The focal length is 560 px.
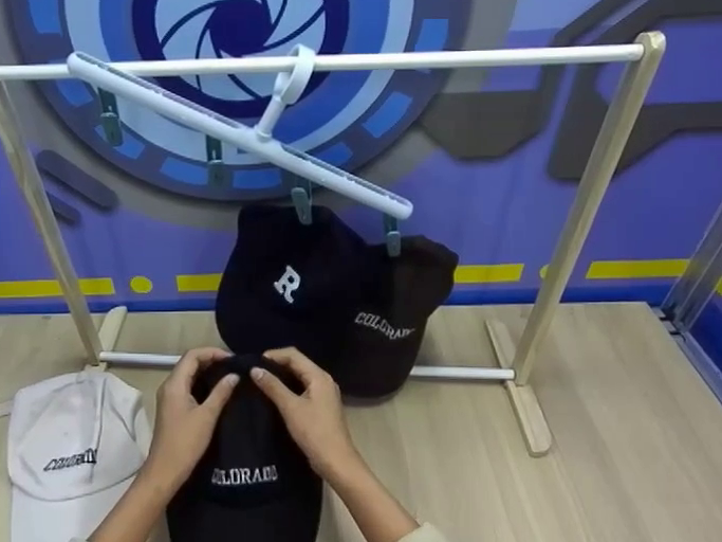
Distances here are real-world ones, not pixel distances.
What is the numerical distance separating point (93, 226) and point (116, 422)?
29.1 centimetres

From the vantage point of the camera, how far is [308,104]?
0.69m

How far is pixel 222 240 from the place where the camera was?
2.685 feet

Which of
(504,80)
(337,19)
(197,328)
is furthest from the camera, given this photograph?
(197,328)

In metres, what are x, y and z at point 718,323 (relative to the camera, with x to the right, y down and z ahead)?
(0.514, 0.078, 0.964)

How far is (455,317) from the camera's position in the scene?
920mm

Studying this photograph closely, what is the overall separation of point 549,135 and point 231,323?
0.47m

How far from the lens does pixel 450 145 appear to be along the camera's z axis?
77.5 centimetres

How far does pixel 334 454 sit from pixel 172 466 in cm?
15.2

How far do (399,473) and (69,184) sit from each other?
0.57m

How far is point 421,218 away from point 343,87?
236mm

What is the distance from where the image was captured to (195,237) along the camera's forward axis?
0.80m

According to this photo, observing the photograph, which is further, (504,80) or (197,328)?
(197,328)

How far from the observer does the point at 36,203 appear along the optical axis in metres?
0.57

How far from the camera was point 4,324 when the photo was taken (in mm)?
820

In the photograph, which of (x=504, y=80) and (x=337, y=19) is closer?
(x=337, y=19)

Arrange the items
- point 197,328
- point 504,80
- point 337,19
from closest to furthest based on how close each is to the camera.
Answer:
point 337,19
point 504,80
point 197,328

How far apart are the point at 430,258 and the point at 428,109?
19.8 cm

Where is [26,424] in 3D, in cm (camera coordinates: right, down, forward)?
(-42.7, 20.0, 65.2)

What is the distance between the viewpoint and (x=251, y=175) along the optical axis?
75.7cm

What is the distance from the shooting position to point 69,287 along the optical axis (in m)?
0.66

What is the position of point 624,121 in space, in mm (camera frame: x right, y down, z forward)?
(229, -134, 566)
